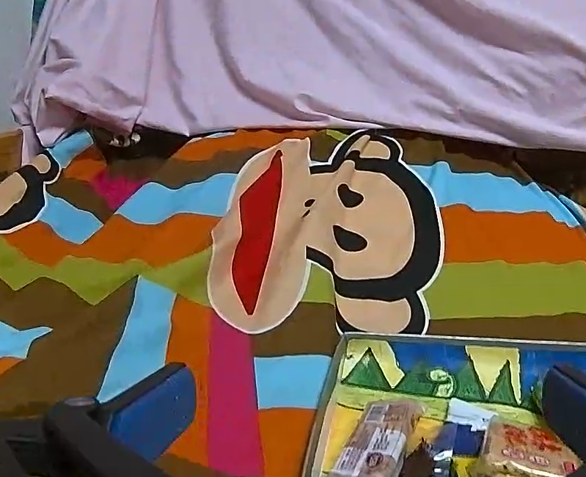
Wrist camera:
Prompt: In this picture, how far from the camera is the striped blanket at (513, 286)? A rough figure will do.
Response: 58 cm

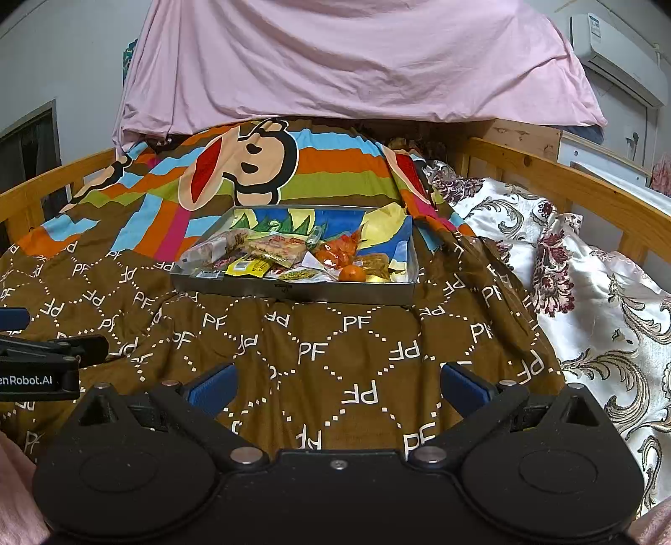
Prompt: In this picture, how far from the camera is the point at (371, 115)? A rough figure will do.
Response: 76 cm

